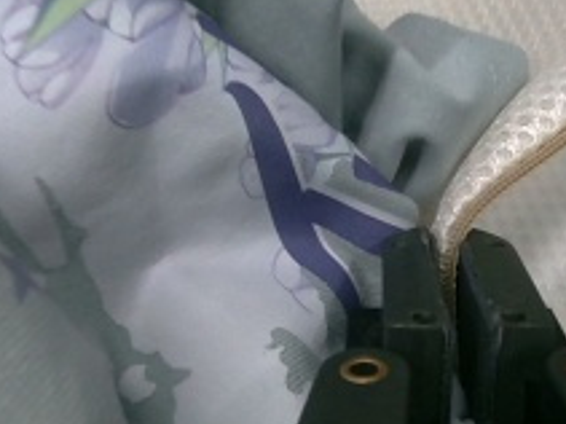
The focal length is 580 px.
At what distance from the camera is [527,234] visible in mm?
110

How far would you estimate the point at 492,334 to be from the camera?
0.078 m

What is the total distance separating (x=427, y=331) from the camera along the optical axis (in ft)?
0.257

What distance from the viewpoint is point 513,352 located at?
0.250 feet

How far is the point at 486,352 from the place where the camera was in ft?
0.260

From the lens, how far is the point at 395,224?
112 mm

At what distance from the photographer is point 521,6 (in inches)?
6.07

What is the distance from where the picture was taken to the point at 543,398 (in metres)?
0.068
